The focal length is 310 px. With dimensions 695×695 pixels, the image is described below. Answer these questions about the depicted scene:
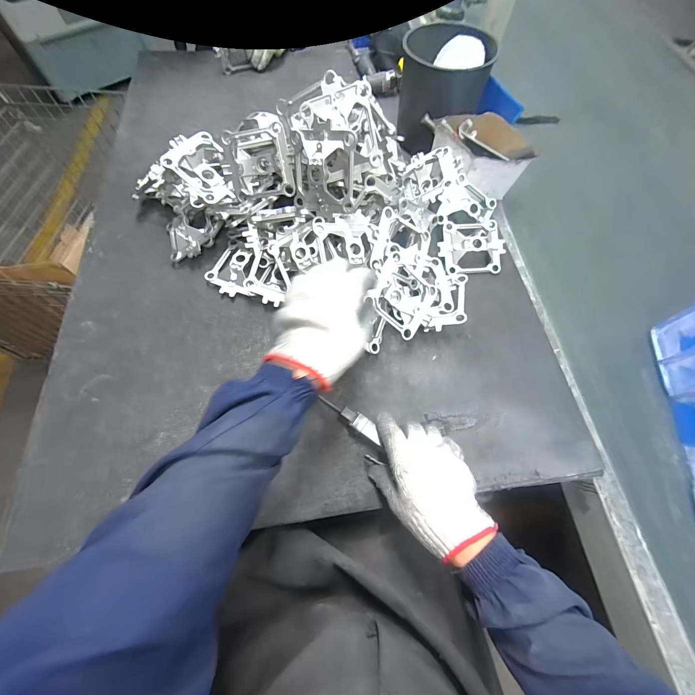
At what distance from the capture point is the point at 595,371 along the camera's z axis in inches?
19.50

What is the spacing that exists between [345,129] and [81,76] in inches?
74.97

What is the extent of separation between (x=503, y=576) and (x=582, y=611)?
0.087 metres

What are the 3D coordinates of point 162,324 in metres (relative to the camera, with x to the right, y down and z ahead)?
(-0.303, -0.038, 0.503)

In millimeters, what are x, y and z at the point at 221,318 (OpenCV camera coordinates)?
(-208, -47, 509)

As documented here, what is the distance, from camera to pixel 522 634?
0.261 meters

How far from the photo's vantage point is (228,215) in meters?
0.504

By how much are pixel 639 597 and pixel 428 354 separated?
1.265 feet

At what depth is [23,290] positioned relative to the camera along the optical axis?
71.3 centimetres

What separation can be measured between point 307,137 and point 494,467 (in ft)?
1.697

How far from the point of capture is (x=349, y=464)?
0.426 m

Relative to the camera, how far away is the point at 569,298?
1.814 ft

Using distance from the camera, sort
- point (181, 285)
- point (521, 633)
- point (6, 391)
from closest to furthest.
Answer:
point (521, 633)
point (181, 285)
point (6, 391)

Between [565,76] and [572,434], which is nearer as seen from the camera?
[572,434]

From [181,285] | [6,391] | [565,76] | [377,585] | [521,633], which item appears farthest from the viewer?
[6,391]

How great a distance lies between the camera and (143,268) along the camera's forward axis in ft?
1.765

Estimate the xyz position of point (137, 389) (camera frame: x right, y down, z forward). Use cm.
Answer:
(-31.2, 6.2, 45.8)

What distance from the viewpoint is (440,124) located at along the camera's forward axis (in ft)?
1.918

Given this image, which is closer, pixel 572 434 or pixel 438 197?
pixel 572 434

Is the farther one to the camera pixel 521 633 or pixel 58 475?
pixel 58 475

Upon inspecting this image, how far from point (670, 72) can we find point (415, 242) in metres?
0.696

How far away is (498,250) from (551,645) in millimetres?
528

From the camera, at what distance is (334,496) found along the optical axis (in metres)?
0.407
